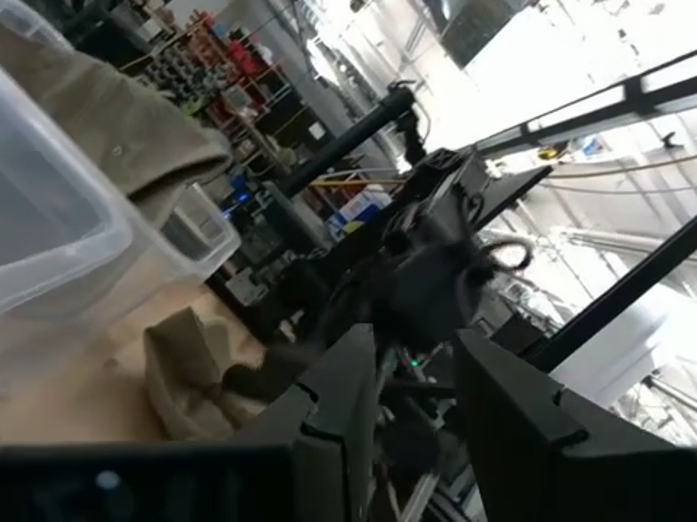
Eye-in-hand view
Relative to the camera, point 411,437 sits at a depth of 30.7 centimetres.
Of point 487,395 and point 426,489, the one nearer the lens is point 487,395.
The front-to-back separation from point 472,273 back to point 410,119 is 97.1 centimetres.
